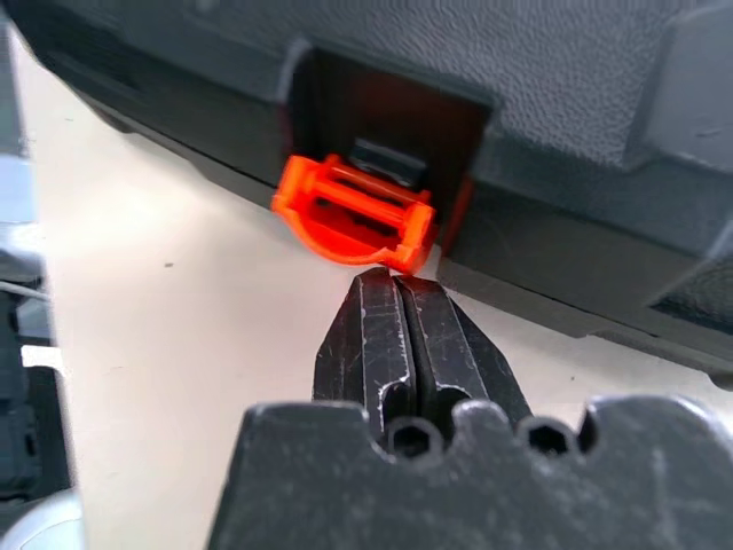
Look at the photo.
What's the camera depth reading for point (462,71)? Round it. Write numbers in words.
Seven centimetres

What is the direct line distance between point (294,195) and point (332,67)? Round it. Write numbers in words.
Two centimetres

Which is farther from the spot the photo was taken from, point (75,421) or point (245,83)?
Point (75,421)

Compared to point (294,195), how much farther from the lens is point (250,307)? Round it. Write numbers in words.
Five centimetres

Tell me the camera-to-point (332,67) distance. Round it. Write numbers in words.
Eight centimetres

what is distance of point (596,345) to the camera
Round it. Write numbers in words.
Eleven centimetres

